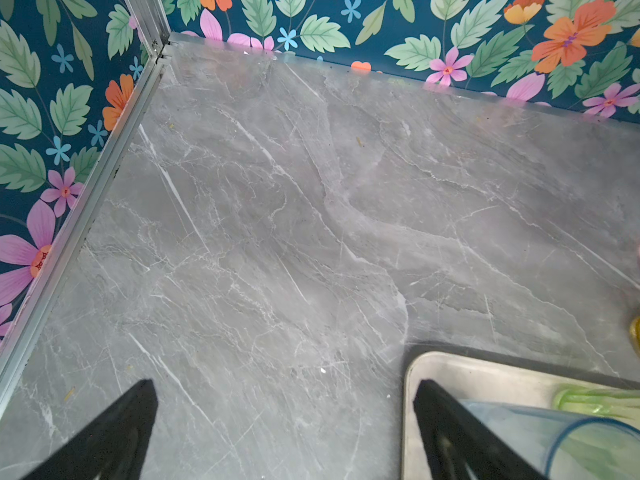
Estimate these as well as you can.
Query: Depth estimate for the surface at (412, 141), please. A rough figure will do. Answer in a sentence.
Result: The surface at (412, 141) appears at a camera distance of 40 cm.
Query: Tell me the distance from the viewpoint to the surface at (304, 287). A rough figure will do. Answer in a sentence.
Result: The z-distance from the camera to the surface at (304, 287) is 31 cm.
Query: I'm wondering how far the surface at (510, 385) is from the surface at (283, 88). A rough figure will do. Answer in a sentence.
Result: In the real scene, the surface at (283, 88) and the surface at (510, 385) are separated by 45 cm, point to point.
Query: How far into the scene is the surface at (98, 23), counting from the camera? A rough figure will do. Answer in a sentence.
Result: The z-distance from the camera to the surface at (98, 23) is 34 cm.
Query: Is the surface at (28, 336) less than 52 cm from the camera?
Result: Yes
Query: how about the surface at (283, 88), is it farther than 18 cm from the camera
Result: Yes
